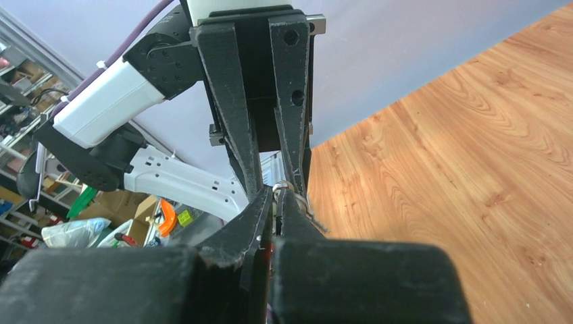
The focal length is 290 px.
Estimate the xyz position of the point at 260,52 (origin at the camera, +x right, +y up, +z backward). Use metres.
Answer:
(-0.013, 0.062, -0.168)

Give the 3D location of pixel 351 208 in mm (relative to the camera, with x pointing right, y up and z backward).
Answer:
(128, -91, -544)

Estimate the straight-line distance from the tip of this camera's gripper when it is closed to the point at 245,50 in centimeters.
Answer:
8.5

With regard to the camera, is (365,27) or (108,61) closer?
(108,61)

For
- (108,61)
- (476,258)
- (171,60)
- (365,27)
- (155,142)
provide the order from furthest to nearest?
(155,142), (365,27), (476,258), (108,61), (171,60)

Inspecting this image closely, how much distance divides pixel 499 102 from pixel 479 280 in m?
0.32

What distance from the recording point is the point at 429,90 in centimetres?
62.4

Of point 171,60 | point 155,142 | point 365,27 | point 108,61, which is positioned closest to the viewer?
point 171,60

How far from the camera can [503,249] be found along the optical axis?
365 mm

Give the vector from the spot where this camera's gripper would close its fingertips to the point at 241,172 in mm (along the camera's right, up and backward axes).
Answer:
(-23, 9, -54)

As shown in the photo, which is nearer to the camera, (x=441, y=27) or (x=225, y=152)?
(x=441, y=27)

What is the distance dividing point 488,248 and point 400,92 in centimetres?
43.3

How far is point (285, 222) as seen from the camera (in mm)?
95

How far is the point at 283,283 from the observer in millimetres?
31

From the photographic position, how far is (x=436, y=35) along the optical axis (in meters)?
0.63

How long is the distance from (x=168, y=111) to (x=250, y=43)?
60.6cm

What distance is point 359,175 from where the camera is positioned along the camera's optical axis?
586 mm

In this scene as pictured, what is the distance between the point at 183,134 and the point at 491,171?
2.176 feet

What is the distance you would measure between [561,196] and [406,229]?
194mm

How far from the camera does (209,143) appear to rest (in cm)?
77.6

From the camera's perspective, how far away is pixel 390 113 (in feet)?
2.13

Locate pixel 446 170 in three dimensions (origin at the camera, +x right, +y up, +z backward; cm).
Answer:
(27.1, -1.7, -48.1)

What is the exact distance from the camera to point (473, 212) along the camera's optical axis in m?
0.41

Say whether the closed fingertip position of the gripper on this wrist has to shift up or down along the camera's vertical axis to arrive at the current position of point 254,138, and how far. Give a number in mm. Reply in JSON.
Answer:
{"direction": "up", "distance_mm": 31}

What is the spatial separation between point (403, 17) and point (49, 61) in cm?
74.3

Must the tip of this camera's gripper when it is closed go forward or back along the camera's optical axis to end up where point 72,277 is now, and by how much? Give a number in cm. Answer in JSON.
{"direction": "back", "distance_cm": 11.7}

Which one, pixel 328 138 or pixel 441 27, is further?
pixel 328 138
